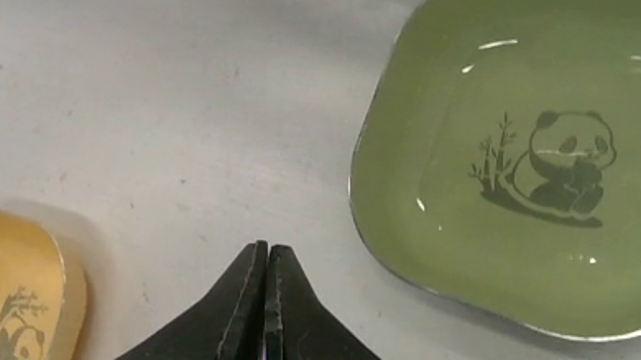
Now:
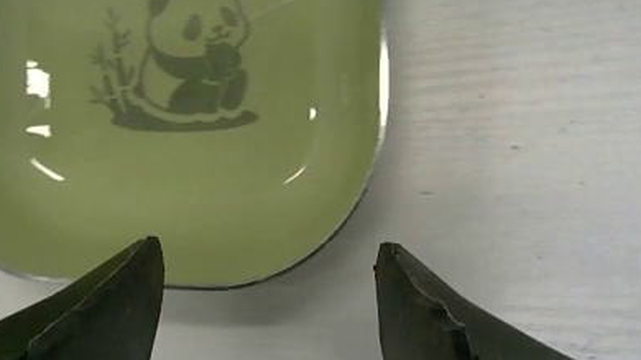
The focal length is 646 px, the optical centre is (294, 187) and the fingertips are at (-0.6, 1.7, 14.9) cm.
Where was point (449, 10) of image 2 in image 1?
out of view
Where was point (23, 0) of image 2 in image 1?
[452, 87]
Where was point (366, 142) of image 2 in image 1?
out of view
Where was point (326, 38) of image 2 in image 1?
out of view
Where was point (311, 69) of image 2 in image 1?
out of view
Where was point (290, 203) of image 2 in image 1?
[613, 296]
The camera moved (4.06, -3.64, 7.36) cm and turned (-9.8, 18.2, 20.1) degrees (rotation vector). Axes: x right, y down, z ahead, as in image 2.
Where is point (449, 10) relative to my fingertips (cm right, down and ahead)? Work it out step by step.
In image 1: out of view, so can't triangulate
Depth by eye ≈ 19.2 cm
Right of the camera = (x − centre x) × depth ÷ focal length = (449 − 294) × 19.2 ÷ 646 = 4.6 cm
Down from the camera = (y − centre y) × depth ÷ focal length = (10 − 187) × 19.2 ÷ 646 = -5.3 cm
From the fingertips = (right, down, depth) − fingertips = (4.6, -5.3, 19.2) − (-0.6, 1.7, 14.9) = (5.2, -7.0, 4.3) cm
Is that point where the fingertips would close? no
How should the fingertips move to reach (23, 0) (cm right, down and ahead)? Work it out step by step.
In image 1: (452, 87)
Lens distortion: small
Corrected for the turn = (452, 87) rotated by (9.8, -18.2, -20.1) degrees = (185, -40)
Shift in x = 185 − 23 = 162 px
Pixels from centre = 185 − 294 = -109 px
Depth = (focal length × move right − pixels from centre × move ahead) ÷ shift = (646 × 4.06 − (-109) × 7.36) ÷ 162 = (2622.76 − (-802.24)) ÷ 162 = 3425 ÷ 162 = 21.1 cm
Right of the camera = (x − centre x) × depth ÷ focal length = (23 − 294) × 21.1 ÷ 646 = -8.9 cm
Down from the camera = (y − centre y) × depth ÷ focal length = (0 − 187) × 21.1 ÷ 646 = -6.1 cm
From the fingertips = (right, down, depth) − fingertips = (-8.9, -6.1, 21.1) − (-0.6, 1.7, 14.9) = (-8.3, -7.8, 6.2) cm
Is that point where the fingertips would close? no
